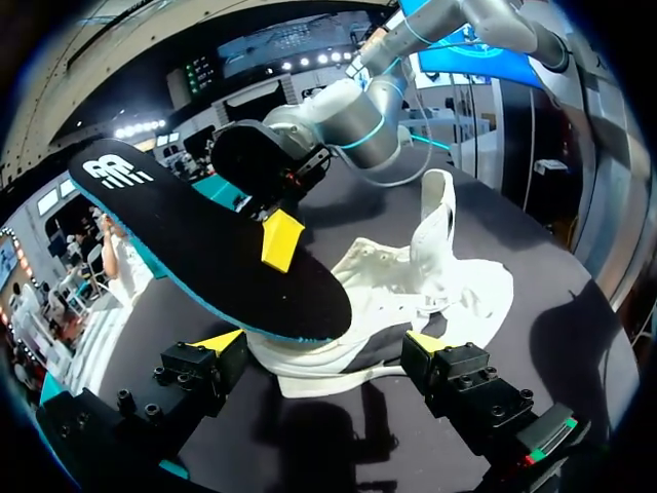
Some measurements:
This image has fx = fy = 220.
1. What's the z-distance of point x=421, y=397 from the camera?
159 mm, roughly.
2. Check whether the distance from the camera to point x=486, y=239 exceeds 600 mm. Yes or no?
No
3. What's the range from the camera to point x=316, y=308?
Maybe 148 mm.
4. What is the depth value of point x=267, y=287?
It's about 129 mm away.
